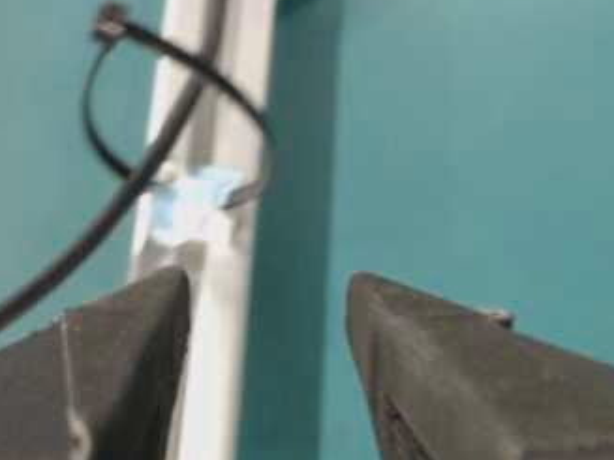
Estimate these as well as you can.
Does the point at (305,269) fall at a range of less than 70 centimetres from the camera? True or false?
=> true
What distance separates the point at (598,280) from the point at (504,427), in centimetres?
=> The vector from the point at (598,280) to the point at (504,427) has a length of 26 centimetres.
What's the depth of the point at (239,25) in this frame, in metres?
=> The point at (239,25) has a depth from the camera of 0.35 metres.
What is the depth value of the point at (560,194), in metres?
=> From the viewpoint of this photo, the point at (560,194) is 0.35 metres away.
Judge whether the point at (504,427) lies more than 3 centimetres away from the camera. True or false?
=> true
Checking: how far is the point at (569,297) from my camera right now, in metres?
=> The distance from the camera to the point at (569,297) is 0.34 metres.
